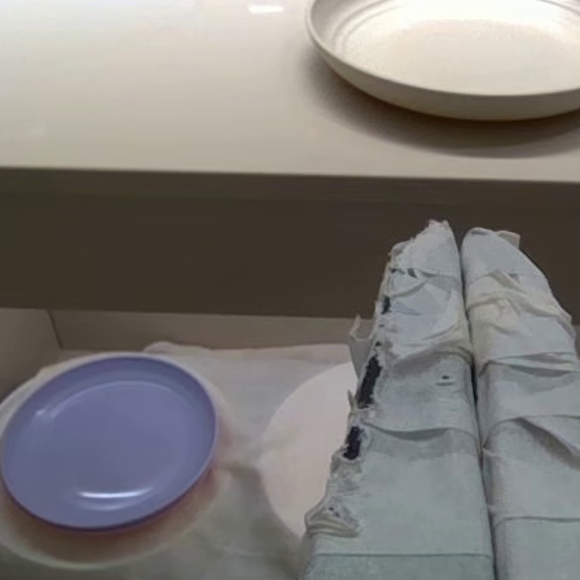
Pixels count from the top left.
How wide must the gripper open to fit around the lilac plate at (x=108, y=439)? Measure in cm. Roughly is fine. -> 20 cm
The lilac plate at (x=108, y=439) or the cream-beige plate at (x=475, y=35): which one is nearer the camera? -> The cream-beige plate
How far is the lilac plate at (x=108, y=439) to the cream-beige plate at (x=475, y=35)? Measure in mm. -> 527 mm
